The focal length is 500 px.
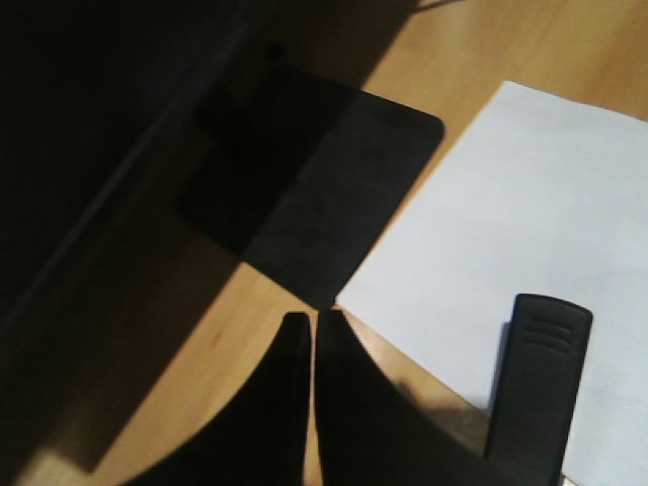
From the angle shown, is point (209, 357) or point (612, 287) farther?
point (209, 357)

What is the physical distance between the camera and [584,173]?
0.332 m

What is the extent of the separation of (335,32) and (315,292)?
0.908 ft

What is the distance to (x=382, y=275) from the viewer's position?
35.7cm

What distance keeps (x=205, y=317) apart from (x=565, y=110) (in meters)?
0.318

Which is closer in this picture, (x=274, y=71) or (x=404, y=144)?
(x=404, y=144)

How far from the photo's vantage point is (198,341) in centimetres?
40.2

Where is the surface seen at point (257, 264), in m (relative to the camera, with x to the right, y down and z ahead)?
(-0.042, 0.031, 0.403)

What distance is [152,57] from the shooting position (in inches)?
9.65

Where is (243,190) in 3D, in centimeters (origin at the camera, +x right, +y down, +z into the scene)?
(-5.8, -3.2, 44.1)

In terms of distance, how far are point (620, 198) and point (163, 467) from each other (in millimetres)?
336

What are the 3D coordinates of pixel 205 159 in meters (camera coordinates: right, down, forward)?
(-0.100, -0.065, 0.479)

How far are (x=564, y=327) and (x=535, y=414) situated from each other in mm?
43

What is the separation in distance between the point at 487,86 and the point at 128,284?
35.5 centimetres

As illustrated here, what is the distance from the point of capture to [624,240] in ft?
0.996

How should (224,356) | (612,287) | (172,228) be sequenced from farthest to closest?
1. (172,228)
2. (224,356)
3. (612,287)

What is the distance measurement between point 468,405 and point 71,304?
364 mm

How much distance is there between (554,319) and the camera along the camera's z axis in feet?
0.751

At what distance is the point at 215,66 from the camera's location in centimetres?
27.0

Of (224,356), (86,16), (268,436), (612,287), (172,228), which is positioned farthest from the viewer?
(172,228)

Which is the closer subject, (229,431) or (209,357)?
(229,431)

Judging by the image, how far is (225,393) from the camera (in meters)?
0.375

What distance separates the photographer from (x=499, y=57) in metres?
0.408
